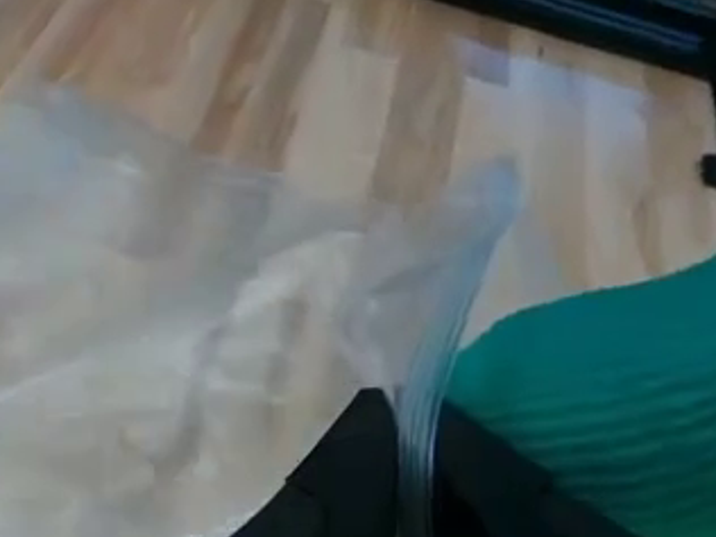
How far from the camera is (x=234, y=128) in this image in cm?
44.0

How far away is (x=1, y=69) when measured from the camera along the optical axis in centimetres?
42.7

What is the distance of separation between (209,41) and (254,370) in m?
0.251

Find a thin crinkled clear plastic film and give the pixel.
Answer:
(118, 291)

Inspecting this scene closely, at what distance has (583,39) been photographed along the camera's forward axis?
0.586 m

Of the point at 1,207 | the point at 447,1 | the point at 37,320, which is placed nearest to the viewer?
the point at 37,320

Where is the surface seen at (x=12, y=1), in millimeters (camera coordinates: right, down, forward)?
(-226, -174, 467)

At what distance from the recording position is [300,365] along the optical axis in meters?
0.347

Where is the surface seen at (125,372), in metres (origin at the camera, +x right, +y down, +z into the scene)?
(-0.106, 0.047, 0.325)

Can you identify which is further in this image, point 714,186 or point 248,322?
point 714,186

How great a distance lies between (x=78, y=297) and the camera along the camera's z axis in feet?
1.123

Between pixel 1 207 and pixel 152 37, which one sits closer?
pixel 1 207

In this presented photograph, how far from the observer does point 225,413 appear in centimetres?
32.3

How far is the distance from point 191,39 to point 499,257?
24.6 cm

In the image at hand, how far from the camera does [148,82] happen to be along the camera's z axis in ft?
1.467

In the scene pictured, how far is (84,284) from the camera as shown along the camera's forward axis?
0.348 metres

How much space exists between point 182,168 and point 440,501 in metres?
0.360

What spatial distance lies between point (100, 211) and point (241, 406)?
133mm
